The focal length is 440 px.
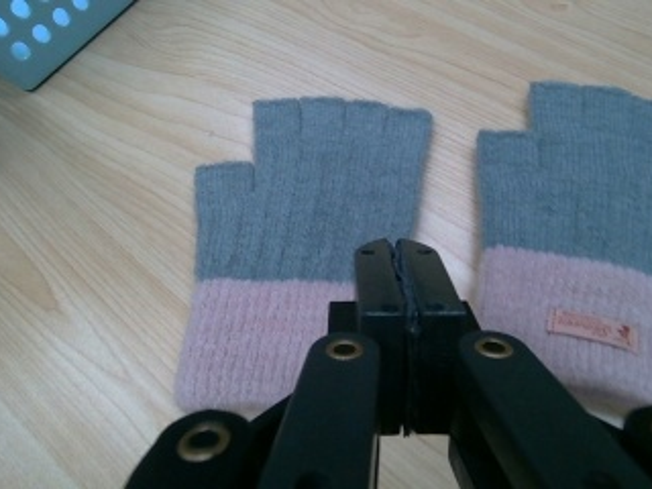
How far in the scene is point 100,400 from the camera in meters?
0.19

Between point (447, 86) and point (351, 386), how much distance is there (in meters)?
0.21

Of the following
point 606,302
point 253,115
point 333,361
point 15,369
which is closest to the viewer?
point 333,361

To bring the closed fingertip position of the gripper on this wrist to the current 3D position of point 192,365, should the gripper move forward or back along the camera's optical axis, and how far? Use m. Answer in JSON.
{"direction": "forward", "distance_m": 0.077}

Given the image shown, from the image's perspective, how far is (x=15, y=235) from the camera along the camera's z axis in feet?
0.75

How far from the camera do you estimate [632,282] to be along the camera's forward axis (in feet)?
0.59

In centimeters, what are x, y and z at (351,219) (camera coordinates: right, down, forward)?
(1.2, -1.2, 20.5)

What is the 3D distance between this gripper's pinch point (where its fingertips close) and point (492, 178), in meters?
0.12

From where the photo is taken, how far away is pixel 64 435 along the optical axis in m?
0.18

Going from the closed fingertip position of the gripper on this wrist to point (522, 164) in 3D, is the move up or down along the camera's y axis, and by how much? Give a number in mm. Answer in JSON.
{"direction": "up", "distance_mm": 44}

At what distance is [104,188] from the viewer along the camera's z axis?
0.23 m

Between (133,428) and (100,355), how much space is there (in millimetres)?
36

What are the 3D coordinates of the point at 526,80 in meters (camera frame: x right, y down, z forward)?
(0.109, -0.089, 0.232)

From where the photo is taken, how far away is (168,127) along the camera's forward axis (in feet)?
0.81

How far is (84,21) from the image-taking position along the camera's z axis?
0.27m

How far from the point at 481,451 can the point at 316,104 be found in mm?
203

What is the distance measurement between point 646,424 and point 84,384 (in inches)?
7.92

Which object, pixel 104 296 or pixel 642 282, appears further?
pixel 104 296

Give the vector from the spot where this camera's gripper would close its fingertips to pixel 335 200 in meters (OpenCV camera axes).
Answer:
(-0.012, -0.027, 0.099)

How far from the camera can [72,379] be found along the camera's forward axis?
193 millimetres

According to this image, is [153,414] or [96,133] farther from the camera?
[96,133]

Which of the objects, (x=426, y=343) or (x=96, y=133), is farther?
(x=96, y=133)

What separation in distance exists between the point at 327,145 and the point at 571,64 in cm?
14.3

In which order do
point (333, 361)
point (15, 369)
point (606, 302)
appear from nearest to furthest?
point (333, 361) < point (606, 302) < point (15, 369)

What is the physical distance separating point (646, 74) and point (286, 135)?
0.641 feet

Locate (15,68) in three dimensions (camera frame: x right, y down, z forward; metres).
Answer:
(-0.172, -0.098, 0.256)

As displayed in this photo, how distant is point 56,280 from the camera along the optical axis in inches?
8.48
